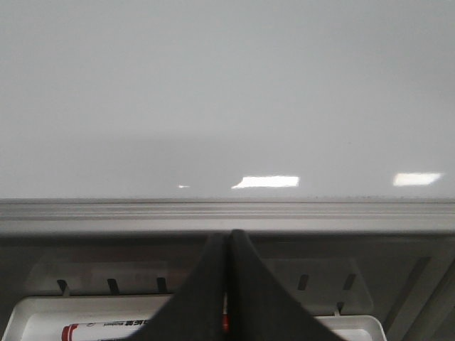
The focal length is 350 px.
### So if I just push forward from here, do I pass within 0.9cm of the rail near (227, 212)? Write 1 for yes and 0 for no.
0

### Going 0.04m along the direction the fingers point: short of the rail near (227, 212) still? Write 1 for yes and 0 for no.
1

